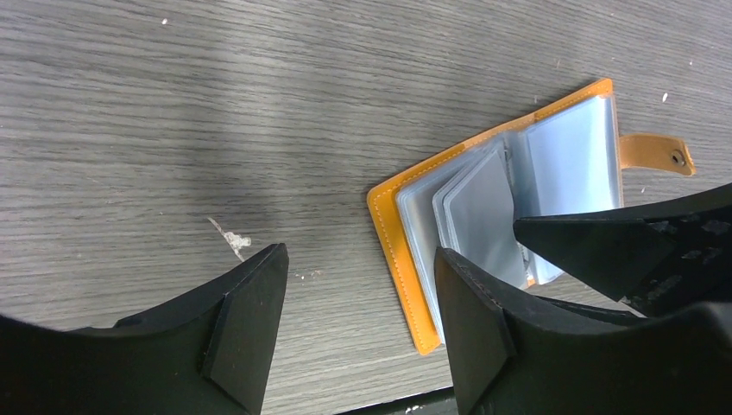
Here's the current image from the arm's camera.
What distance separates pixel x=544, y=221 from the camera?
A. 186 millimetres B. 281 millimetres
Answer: A. 186 millimetres
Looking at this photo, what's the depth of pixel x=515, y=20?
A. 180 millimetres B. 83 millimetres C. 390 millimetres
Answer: A. 180 millimetres
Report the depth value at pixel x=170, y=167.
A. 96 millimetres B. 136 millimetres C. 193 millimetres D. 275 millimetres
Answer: B. 136 millimetres
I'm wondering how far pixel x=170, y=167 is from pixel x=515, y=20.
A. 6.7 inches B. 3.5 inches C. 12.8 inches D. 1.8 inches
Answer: A. 6.7 inches
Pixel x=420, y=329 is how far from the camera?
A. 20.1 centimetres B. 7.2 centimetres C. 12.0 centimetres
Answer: A. 20.1 centimetres
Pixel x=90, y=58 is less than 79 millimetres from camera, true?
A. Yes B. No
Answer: B. No
